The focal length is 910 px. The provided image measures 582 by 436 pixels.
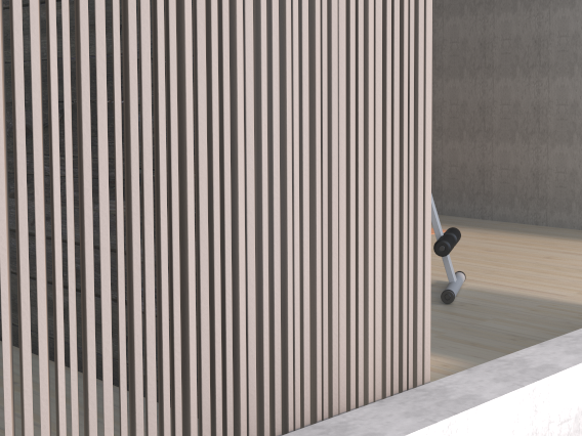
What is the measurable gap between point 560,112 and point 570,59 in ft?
1.27

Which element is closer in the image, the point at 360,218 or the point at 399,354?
the point at 360,218

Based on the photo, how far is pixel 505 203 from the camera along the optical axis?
6.95m

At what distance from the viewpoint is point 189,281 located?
5.65 ft

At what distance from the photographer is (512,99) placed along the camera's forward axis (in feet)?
22.3

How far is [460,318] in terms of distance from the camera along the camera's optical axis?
3.92m

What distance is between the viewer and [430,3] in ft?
6.95

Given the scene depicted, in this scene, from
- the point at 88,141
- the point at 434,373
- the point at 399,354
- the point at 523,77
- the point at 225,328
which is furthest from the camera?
the point at 523,77

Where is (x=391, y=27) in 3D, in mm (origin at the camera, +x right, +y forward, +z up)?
(231, 2060, 440)

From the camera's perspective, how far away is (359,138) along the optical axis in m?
2.00

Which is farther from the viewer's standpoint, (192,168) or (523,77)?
(523,77)

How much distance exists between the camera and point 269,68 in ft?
6.04

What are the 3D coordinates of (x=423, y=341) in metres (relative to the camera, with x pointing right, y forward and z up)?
(0.33, 2.23, -0.30)

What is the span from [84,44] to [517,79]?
5669 mm

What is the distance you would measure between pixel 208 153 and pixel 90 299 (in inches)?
14.5

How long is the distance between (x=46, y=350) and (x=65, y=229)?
1.78m

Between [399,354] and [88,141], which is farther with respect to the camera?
[399,354]

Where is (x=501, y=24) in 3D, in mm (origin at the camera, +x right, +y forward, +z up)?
(1617, 6818, 1492)

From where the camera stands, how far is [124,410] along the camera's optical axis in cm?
165

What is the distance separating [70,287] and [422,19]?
3.42 feet

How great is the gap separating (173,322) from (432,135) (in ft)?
19.5

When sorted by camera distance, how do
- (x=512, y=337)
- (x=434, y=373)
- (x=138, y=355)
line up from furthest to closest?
(x=512, y=337) → (x=434, y=373) → (x=138, y=355)

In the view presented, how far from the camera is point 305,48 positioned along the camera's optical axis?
1.87 m
